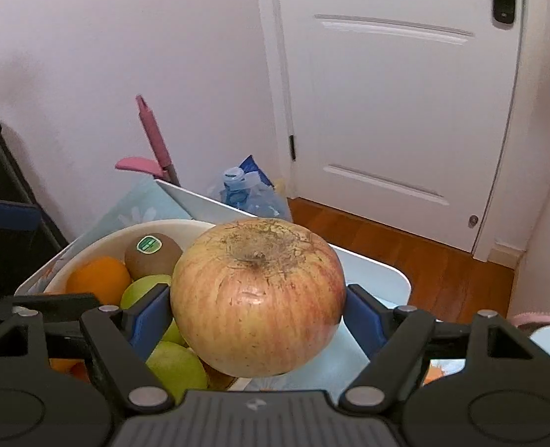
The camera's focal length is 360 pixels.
[INFO] the big red-yellow striped apple at (x=258, y=296) range from camera: 11.3 centimeters
[INFO] range the big red-yellow striped apple at (x=258, y=296) to point (x=79, y=342): 5.5 centimeters
[INFO] nearer the camera, point (x=280, y=260) or point (x=57, y=36): point (x=280, y=260)
[INFO] depth at point (x=191, y=355): 21.7 centimeters
[INFO] sensor-to-point (x=165, y=126) distance: 94.9 centimeters
